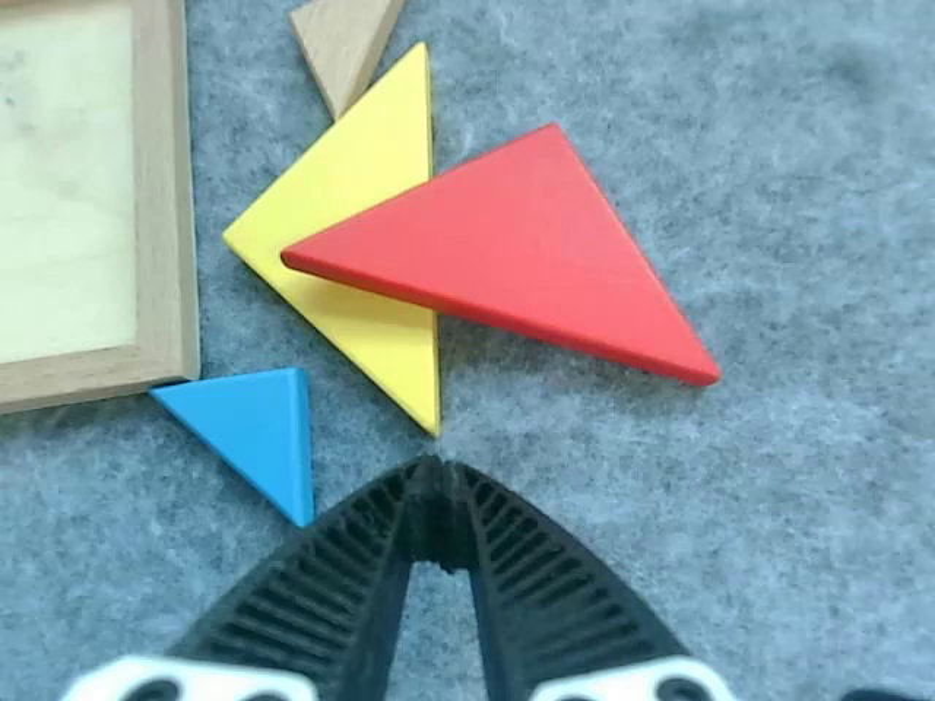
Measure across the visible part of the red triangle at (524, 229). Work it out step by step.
Actual span ≈ 4.6 cm
Opposite edges: (497, 326), (554, 126)
Apparent span = √((554 − 497)² + (326 − 126)²) = 208 px
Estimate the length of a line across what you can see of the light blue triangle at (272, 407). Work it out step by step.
Actual span ≈ 2.4 cm
Opposite edges: (226, 460), (304, 373)
Apparent span = √((304 − 226)² + (460 − 373)²) = 117 px
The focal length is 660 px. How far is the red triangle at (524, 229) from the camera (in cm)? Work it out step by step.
Depth = focal length × actual span ÷ apparent span = 660 × 4.6 ÷ 208 = 14.6 cm
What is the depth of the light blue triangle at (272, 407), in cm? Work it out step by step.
Depth = focal length × actual span ÷ apparent span = 660 × 2.4 ÷ 117 = 13.5 cm
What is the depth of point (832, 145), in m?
0.150
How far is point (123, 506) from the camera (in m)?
0.144
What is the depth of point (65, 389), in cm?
14.2
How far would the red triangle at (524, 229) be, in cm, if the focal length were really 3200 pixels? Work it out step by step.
Depth = focal length × actual span ÷ apparent span = 3200 × 4.6 ÷ 208 = 70.8 cm
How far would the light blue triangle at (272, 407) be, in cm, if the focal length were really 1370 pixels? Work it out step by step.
Depth = focal length × actual span ÷ apparent span = 1370 × 2.4 ÷ 117 = 28.1 cm
